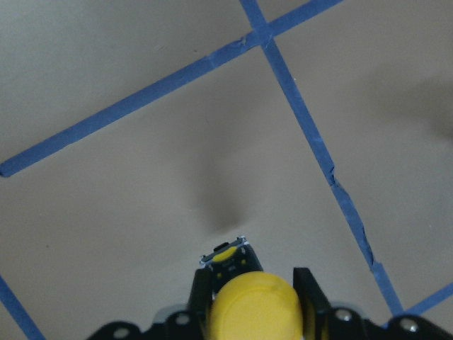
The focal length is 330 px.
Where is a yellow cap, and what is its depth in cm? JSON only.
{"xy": [257, 306], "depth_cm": 12.8}
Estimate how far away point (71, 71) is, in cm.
21.2
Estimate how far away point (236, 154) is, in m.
0.229
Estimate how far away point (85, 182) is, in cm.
22.4
